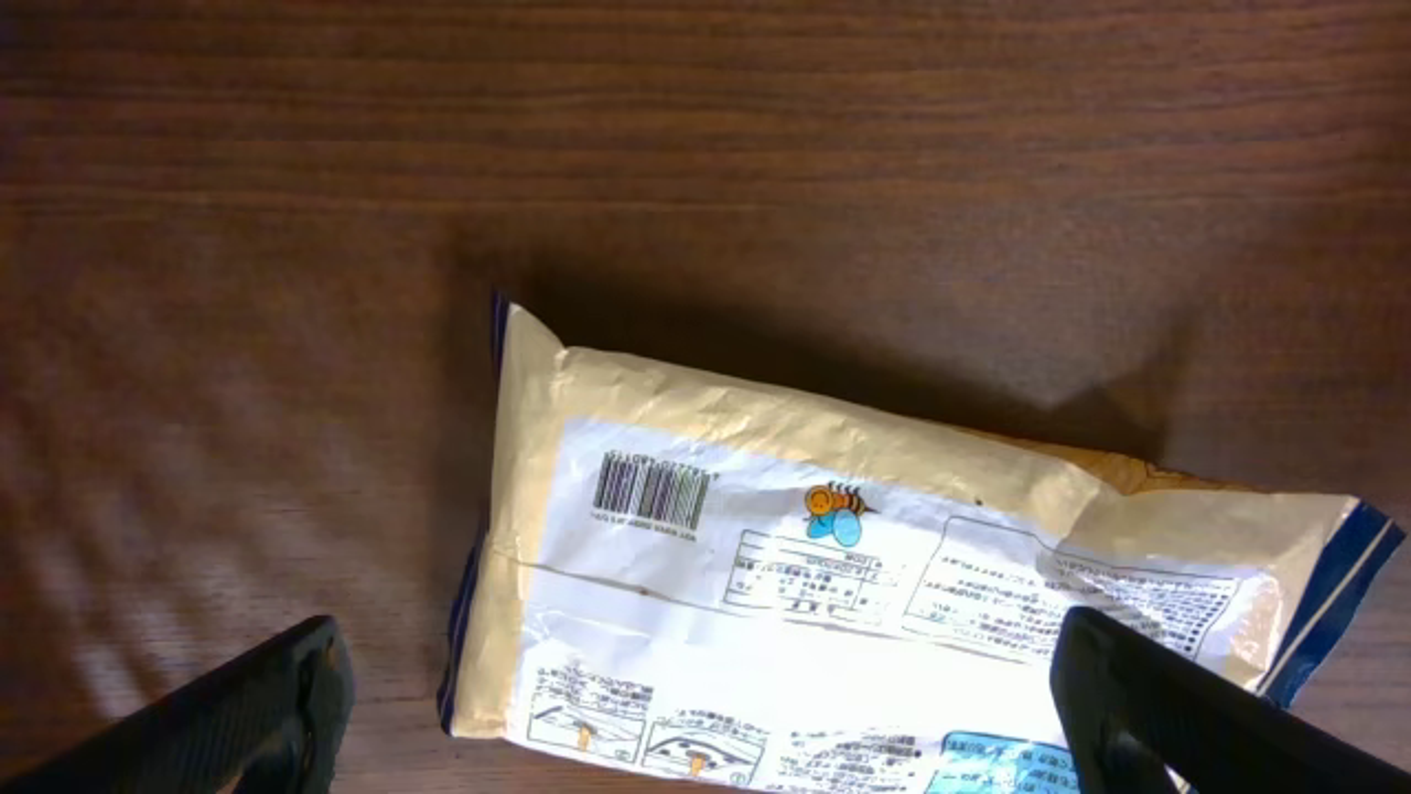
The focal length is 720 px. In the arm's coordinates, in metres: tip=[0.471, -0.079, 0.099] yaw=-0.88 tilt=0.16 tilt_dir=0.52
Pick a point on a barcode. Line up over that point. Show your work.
Barcode: pixel (649, 488)
Going straight down, the gripper lands at: (696, 455)
Offset right in the image ≈ -0.011 m
Offset up in the image ≈ -0.009 m
Image right, in the arm's axes = (cos(yaw), sin(yaw)) = (cos(-0.88), sin(-0.88)) = (0.637, -0.771)
Image up, in the arm's axes = (-sin(yaw), cos(yaw)) = (0.771, 0.637)
Move = offset right × image right + offset up × image up = -0.011 × (0.637, -0.771) + (-0.009) × (0.771, 0.637) = (-0.014, 0.003) m
Target = tip + move = (0.471, -0.079) + (-0.014, 0.003) = (0.457, -0.076) m
Length of the move = √((-0.014)² + 0.003²) = 0.014 m
Lined up before the move (within 0.02 m)? 0.014 < 0.02, so yes
